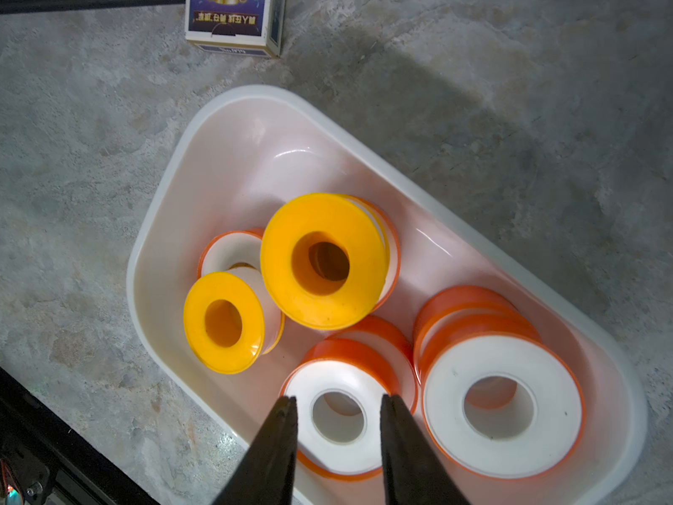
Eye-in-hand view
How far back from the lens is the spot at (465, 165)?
172 mm
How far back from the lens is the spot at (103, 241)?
246 mm
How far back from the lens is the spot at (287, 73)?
187 mm
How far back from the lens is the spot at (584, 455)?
132 mm
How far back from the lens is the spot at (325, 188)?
189 mm
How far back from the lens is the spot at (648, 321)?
165 mm
